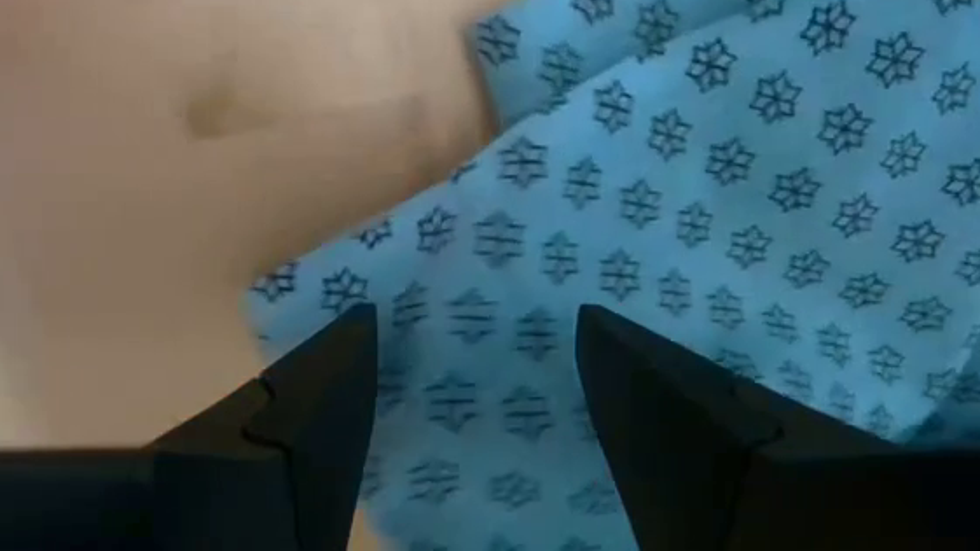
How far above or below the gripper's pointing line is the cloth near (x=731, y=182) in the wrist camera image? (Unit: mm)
23 up
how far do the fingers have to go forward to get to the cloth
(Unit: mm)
22
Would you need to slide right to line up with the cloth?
yes
